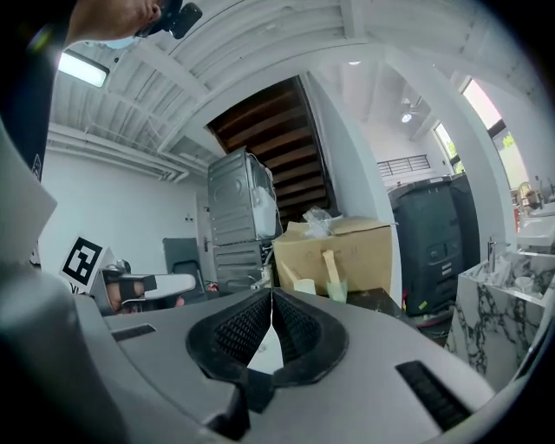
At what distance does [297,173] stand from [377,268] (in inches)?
72.19

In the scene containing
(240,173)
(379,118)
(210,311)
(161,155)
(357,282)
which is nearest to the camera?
(210,311)

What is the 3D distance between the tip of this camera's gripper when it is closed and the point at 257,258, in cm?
87.7

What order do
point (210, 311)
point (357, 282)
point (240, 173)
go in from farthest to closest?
point (240, 173)
point (357, 282)
point (210, 311)

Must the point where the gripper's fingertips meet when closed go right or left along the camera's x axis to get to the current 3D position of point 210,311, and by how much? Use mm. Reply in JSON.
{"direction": "left", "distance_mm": 32}

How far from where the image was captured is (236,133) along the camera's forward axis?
160.6 cm

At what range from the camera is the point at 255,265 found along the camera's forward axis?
946mm

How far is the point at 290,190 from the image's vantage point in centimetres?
225.7

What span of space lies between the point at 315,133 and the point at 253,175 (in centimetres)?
112.5

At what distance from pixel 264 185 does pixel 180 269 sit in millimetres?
1866

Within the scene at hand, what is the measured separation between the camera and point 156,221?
170.6 cm

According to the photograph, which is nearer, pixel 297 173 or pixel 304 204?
pixel 297 173

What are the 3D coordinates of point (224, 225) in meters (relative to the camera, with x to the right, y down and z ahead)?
(-0.447, 0.031, 1.067)

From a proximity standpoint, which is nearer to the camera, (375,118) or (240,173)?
(240,173)

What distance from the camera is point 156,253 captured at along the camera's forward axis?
159.1 cm

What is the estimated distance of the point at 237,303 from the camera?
7.8cm

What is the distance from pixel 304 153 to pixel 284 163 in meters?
0.335

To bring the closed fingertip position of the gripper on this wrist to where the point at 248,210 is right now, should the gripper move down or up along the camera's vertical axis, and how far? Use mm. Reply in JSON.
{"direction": "up", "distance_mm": 139}

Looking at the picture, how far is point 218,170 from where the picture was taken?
113.7cm

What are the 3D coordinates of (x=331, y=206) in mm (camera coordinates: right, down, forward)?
(996, -264, 2268)

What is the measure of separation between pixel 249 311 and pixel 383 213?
2.729ft

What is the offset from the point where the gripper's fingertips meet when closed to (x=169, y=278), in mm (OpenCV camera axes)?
(-136, 24, 32)

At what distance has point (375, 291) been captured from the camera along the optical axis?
422 mm

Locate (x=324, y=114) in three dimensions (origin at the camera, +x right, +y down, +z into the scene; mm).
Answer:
(521, -1157, 1146)

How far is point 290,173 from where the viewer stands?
2041mm

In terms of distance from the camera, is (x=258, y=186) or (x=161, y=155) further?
(x=161, y=155)

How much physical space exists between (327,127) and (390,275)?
1.539 metres
